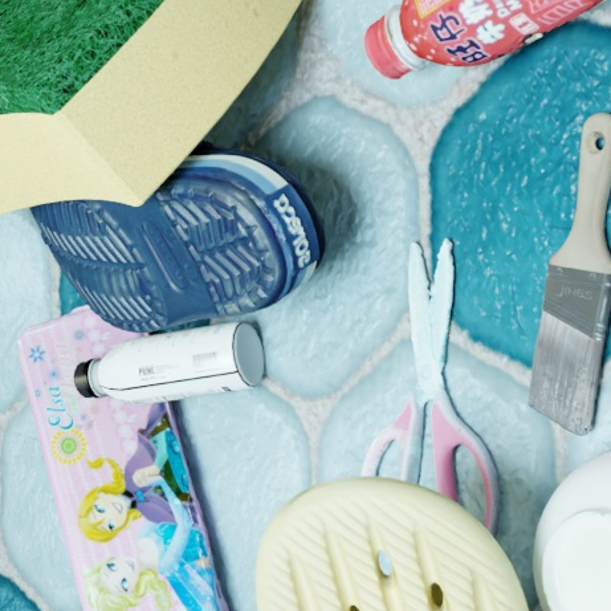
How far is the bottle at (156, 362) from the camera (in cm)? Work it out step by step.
Endpoints: (72, 380), (263, 352)
Physical size ≈ 11.6 cm
Size in pixels = √((263 - 72)² + (380 - 352)²) = 193 px
Focal length ≈ 1220 px
Distance from the camera = focal length × physical size / size in pixels = 1220 × 11.6 / 193 = 73.3 cm
